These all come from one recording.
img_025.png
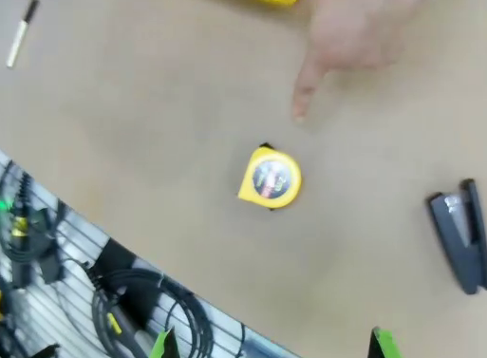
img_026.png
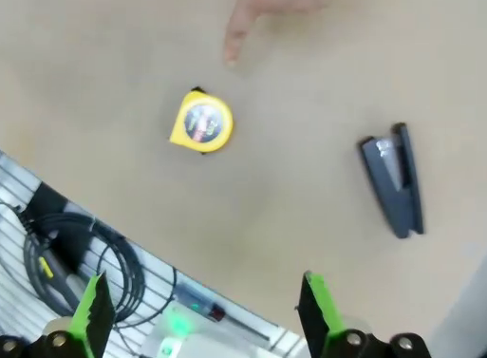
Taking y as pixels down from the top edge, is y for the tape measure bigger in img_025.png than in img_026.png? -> yes
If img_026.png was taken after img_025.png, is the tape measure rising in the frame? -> yes
